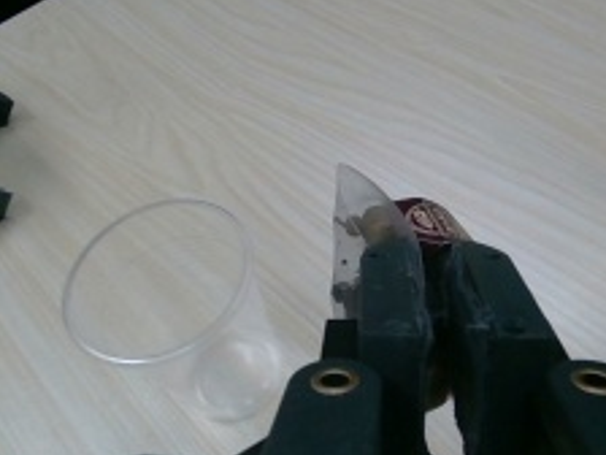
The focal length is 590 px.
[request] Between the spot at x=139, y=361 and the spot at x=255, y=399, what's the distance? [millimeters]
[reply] 90 millimeters
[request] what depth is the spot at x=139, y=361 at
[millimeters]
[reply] 206 millimeters
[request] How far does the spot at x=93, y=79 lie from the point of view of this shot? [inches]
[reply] 18.4 inches
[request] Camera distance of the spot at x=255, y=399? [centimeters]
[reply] 28.1 centimeters
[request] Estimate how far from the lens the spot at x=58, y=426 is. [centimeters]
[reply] 30.0 centimeters
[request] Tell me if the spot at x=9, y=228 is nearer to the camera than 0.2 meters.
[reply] no
